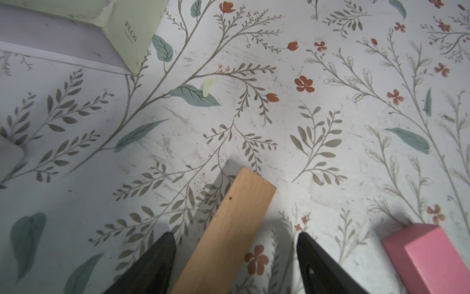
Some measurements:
claw alignment to the plain tan block at (229, 224) - 0.003 meters to the left / 0.012 meters up.
depth to the plain tan block at (229, 224) - 0.089 meters.
